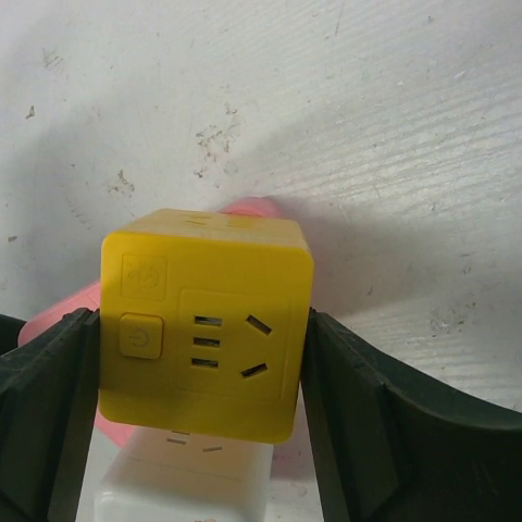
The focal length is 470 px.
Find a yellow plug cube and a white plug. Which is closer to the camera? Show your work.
Yellow plug cube: at (206, 272), depth: about 12.8 cm
White plug: at (184, 477), depth: about 16.0 cm
Depths: 12.8 < 16.0
Closer: yellow plug cube
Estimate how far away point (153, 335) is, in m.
0.131
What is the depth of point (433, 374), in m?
0.182
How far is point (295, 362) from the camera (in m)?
0.127
